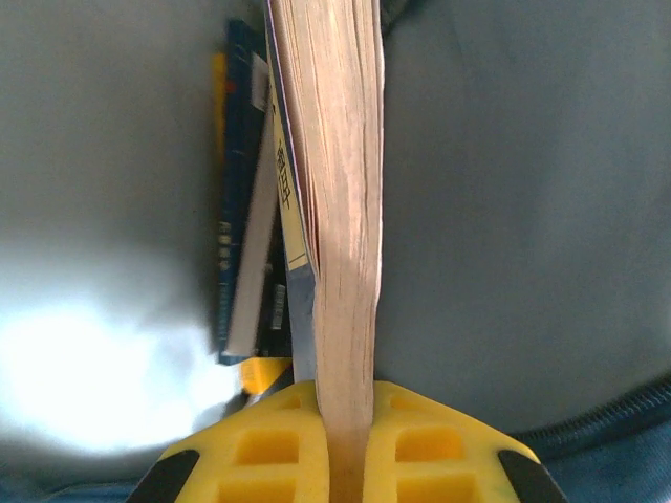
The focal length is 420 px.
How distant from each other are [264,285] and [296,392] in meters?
0.125

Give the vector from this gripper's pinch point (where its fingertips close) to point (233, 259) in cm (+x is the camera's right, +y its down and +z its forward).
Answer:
(-5.1, -3.2, 11.0)

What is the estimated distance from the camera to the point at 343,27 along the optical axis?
0.061 m

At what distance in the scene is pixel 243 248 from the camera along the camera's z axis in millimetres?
205

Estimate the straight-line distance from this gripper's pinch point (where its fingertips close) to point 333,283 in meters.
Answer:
0.038

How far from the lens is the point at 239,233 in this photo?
0.205m

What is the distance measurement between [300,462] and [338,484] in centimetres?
1.6

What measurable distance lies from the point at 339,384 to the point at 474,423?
0.081ft

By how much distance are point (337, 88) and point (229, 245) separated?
0.501 ft

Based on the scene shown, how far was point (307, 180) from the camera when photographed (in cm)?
6.6

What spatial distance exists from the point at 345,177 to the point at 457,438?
4.8 cm

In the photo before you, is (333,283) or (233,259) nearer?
(333,283)

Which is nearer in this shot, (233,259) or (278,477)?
(278,477)

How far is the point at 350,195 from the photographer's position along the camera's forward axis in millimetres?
67

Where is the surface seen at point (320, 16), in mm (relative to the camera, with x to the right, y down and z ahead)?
(-2, -35, 61)

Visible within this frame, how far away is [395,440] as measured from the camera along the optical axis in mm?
68

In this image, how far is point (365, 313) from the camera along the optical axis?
72mm

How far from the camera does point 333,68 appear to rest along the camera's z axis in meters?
0.061

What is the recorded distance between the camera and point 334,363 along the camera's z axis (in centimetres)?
7.2

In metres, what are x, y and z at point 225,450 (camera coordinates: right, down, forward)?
(-0.018, 0.033, 0.068)

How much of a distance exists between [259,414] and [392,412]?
0.081 ft

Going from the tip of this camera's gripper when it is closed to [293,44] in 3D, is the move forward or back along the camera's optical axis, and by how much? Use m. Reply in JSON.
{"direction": "back", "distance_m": 0.031}

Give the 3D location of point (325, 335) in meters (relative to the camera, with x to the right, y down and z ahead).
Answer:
(-0.001, 0.014, 0.072)
